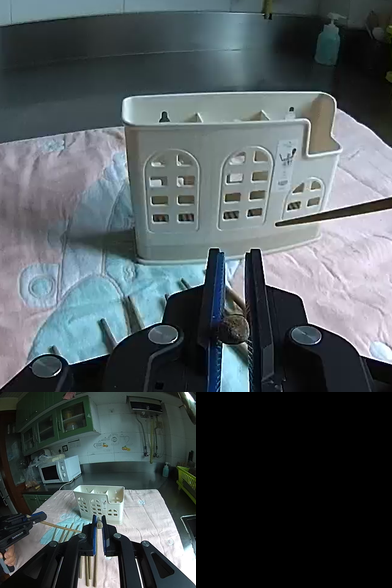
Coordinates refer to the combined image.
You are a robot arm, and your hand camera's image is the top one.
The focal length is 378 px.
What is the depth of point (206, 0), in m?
1.06
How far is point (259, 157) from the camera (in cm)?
30.6
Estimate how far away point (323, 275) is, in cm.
34.3
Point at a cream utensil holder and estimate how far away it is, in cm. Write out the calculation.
Position in the image: (227, 177)
Opposite edges: (129, 182), (338, 162)
Apparent size = √((338 − 129)² + (182 − 162)²) = 210 px
Actual size ≈ 18.7 cm
Distance from the camera = focal length × actual size / apparent size = 378 × 18.7 / 210 = 33.7 cm
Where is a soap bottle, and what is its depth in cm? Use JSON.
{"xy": [330, 42], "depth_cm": 107.2}
